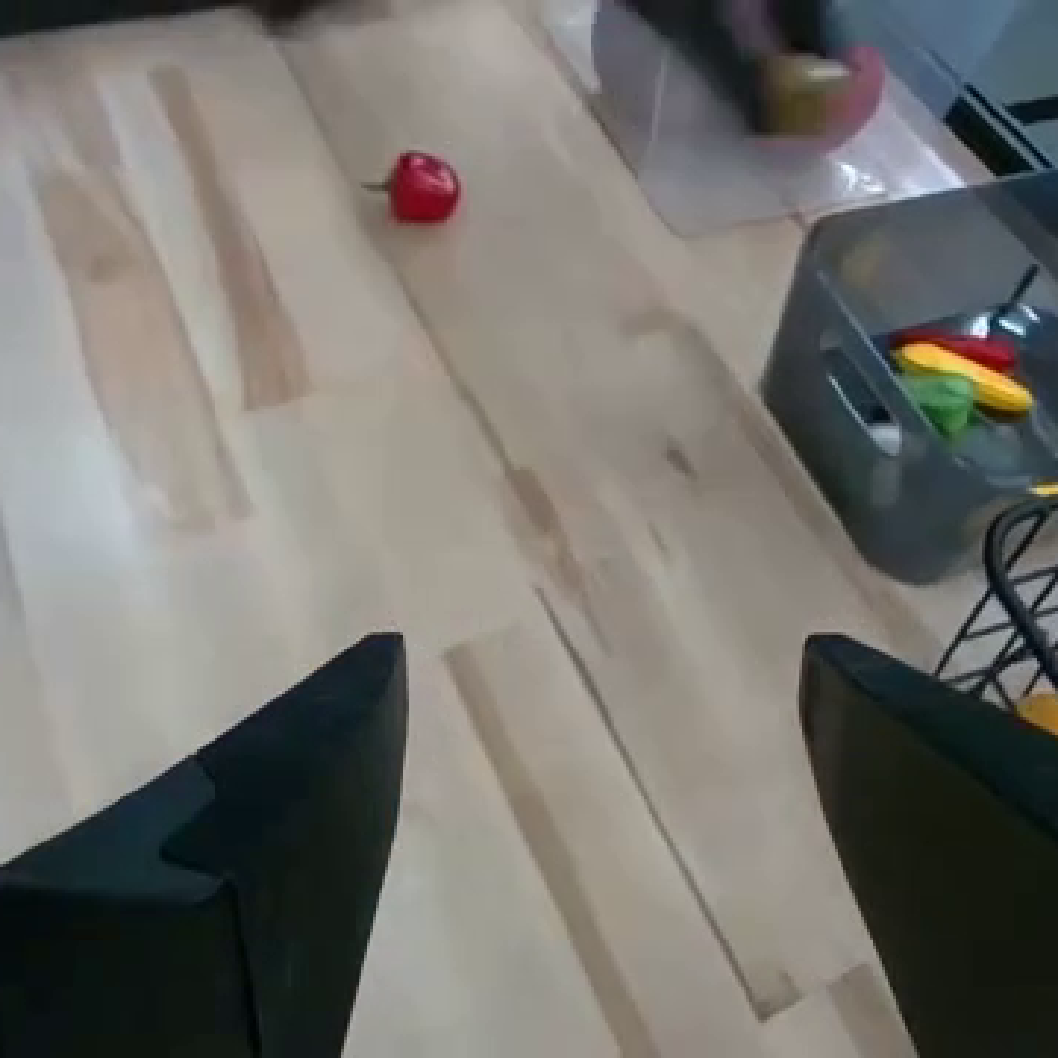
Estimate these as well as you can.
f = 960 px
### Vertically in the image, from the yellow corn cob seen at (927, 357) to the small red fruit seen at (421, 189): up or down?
up

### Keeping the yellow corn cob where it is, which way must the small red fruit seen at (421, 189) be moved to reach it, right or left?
right

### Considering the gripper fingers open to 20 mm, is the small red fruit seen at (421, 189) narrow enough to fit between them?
no

